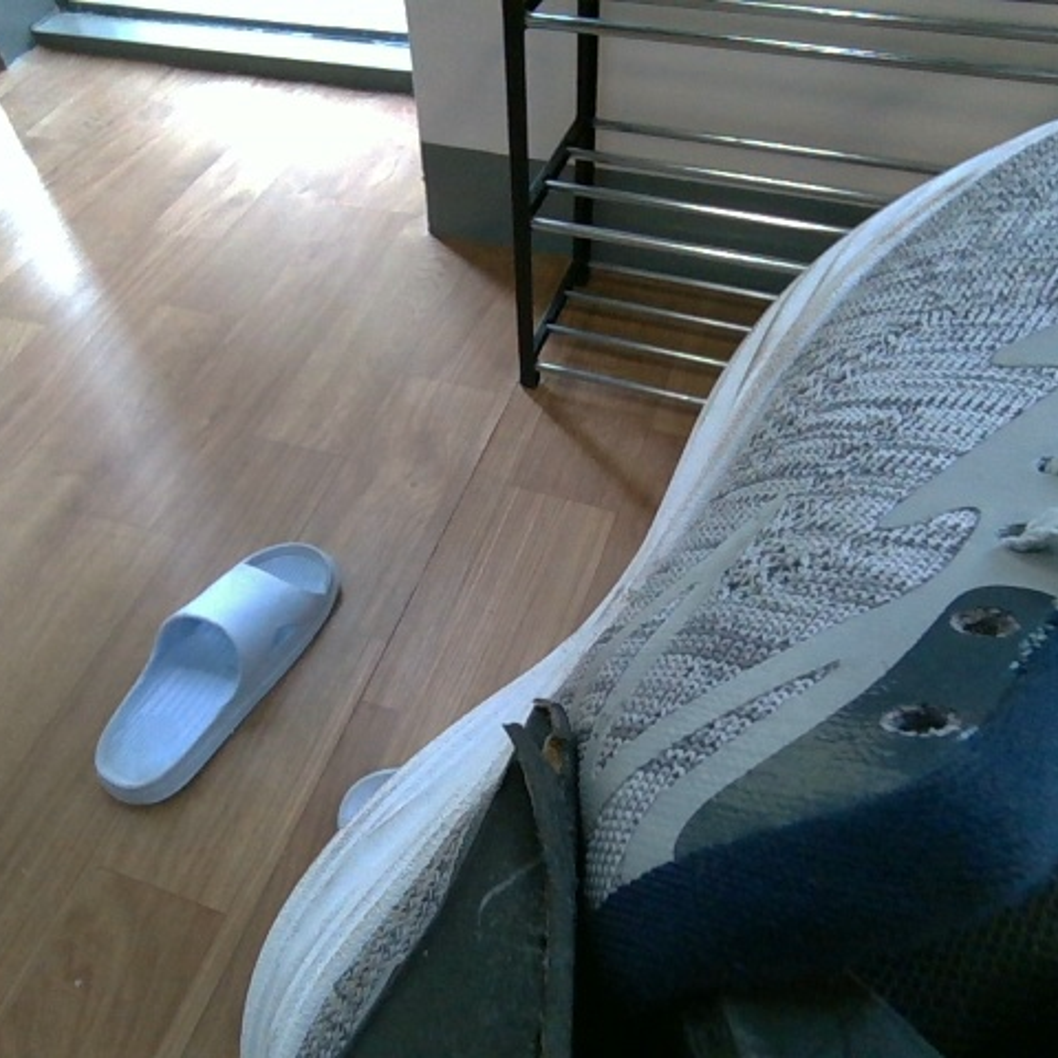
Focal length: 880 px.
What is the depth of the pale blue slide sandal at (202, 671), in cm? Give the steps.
Actual span ≈ 24.4 cm
Edges: (104, 784), (312, 547)
Apparent span = √((312 - 104)² + (784 - 547)²) = 315 px
Depth = focal length · actual span / apparent span = 880 · 24.4 / 315 = 68.2 cm
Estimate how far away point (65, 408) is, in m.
0.934
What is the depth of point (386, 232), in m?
1.110
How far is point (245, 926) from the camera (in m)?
0.594
